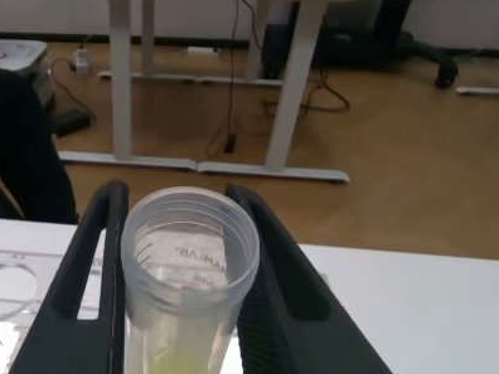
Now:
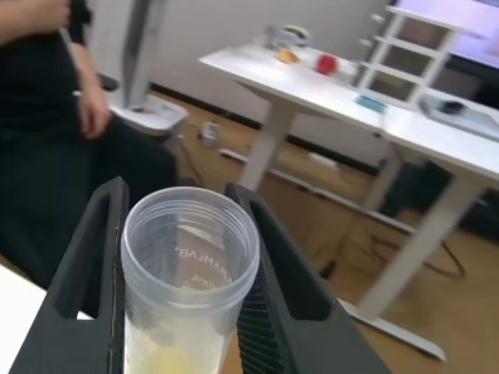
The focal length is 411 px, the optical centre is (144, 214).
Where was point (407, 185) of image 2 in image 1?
[274, 44]
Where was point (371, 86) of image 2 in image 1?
out of view
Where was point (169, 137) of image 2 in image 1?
[37, 76]
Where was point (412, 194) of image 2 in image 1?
[281, 50]
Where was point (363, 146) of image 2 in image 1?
[231, 24]
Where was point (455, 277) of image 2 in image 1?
[342, 111]
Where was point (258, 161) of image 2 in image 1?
[120, 59]
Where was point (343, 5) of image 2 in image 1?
out of view
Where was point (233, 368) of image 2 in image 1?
hidden
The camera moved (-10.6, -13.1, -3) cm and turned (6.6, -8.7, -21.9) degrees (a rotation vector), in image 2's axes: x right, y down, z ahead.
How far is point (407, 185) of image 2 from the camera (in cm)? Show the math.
In image 1: (274, 44)
Lens distortion: small
Without the rotation = (274, 44) rotated by (-6.6, 8.7, 21.9) degrees = (388, 160)
Disparity in y = 160 - 185 = -25 px
Pixels from centre = 160 - 214 = -54 px
Depth = (focal length * move down - pixels from centre * move ahead) / disparity = (411 * (-13.1) - (-54) * (-3)) / (-25) = (-5384.1 - 162) / (-25) = -5546.1 / (-25) = 221.8 cm
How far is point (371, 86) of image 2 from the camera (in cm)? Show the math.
In image 1: out of view, so can't triangulate
Estimated depth ~ 150.1 cm
